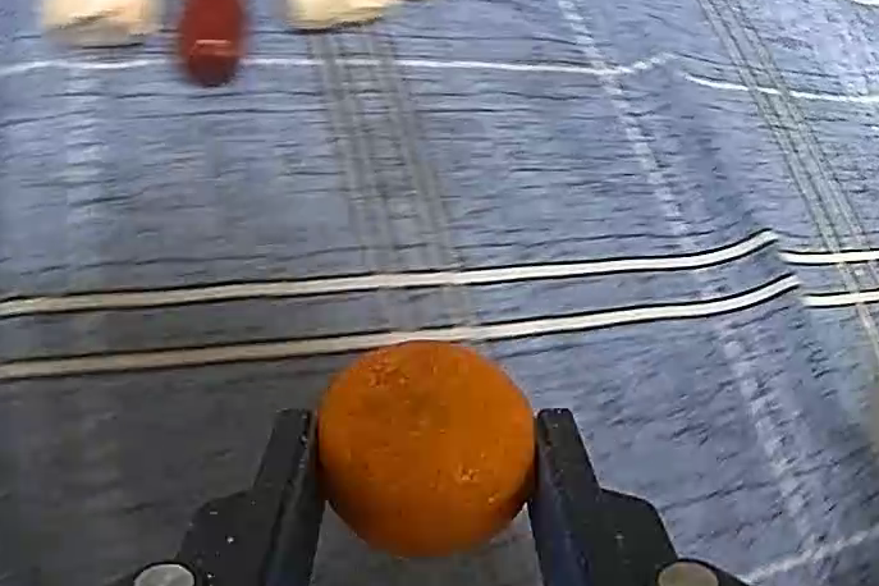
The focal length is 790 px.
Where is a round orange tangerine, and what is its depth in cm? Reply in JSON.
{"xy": [426, 447], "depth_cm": 10.5}
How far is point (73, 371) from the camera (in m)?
0.151
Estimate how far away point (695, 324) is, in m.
0.198
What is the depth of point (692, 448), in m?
0.177
